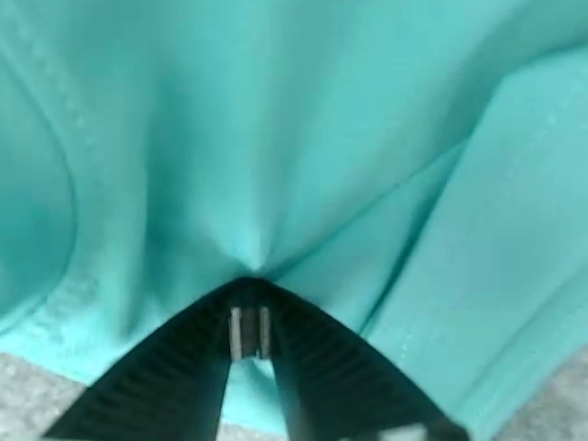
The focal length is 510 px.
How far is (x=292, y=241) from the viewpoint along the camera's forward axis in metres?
0.12

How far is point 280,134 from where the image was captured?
0.331 ft

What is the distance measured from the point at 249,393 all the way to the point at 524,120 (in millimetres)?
89

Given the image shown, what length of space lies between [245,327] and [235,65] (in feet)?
0.19

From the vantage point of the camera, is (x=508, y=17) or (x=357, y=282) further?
(x=357, y=282)

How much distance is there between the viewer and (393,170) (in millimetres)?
109

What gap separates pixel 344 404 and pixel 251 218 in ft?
0.14

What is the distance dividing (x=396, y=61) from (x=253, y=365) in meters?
0.08

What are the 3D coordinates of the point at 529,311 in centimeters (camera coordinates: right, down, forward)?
(5.7, 2.2, 12.5)

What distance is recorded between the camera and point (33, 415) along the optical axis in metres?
0.14

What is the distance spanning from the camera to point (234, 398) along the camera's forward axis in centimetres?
13.0

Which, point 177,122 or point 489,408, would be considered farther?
point 489,408

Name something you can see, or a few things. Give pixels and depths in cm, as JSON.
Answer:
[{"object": "teal shirt", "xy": [262, 100], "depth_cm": 9.6}]

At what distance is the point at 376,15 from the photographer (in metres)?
0.09

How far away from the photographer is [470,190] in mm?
110

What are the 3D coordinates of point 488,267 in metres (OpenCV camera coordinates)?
(0.044, 0.011, 0.118)

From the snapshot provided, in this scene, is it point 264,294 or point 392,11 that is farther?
point 264,294

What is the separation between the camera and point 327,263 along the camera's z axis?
0.389 ft
